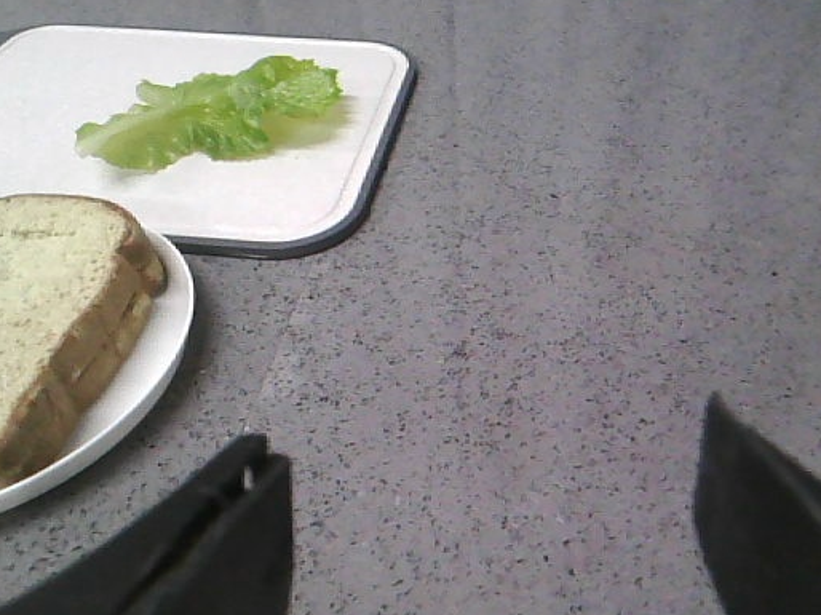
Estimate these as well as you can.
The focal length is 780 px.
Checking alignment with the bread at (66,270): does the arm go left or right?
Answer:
Left.
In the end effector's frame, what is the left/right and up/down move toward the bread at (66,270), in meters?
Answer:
Left by 0.182 m, down by 0.051 m.
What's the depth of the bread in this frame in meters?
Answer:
0.345 m.
